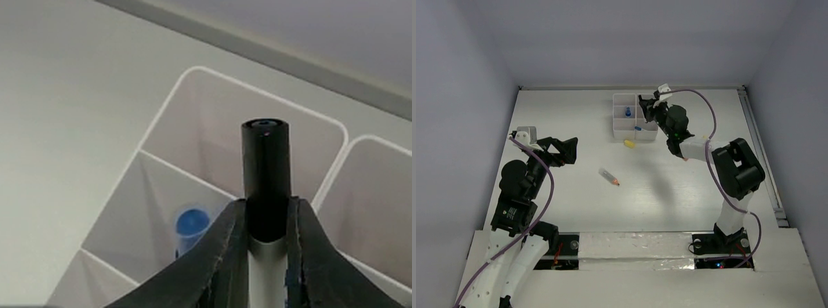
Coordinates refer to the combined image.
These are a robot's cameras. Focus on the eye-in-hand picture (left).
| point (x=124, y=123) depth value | 462 mm. |
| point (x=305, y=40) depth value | 503 mm. |
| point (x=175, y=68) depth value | 505 mm. |
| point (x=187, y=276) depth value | 95 mm. |
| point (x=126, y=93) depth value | 488 mm. |
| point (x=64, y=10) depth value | 590 mm. |
